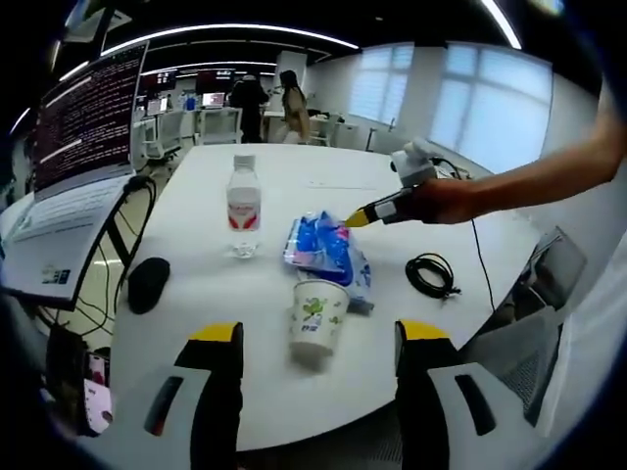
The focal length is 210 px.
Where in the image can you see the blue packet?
(326, 248)

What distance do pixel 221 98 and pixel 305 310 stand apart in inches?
139.55

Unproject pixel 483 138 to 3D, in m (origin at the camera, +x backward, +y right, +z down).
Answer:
(-1.767, 2.038, -1.185)

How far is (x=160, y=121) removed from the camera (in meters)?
1.709

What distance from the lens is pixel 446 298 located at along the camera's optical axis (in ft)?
1.085

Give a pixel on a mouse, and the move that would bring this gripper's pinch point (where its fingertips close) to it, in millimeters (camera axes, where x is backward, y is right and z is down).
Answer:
[147,282], offset (-95, -251, 21)

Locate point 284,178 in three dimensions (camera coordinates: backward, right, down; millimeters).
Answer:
(-651, -114, -179)

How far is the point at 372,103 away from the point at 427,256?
160.76 inches

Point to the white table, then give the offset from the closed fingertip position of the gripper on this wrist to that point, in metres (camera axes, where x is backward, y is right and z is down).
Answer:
[323, 181], offset (-0.562, 0.016, -0.226)

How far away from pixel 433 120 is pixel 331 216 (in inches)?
119.82

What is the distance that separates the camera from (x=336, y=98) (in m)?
4.427

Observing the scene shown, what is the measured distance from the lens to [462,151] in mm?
2086

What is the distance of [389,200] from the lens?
313 millimetres

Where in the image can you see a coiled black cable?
(428, 274)

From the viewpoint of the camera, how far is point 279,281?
1.018 ft

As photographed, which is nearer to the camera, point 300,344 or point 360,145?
point 300,344

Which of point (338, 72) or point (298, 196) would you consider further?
point (338, 72)

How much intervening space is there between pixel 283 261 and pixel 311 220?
0.326 ft

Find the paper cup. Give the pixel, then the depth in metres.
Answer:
[316, 316], 0.211 metres

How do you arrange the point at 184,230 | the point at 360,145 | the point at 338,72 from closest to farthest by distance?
the point at 184,230
the point at 360,145
the point at 338,72

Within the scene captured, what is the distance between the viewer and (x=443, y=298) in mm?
331

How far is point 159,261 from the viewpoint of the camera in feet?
0.847

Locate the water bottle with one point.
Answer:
[241, 206]
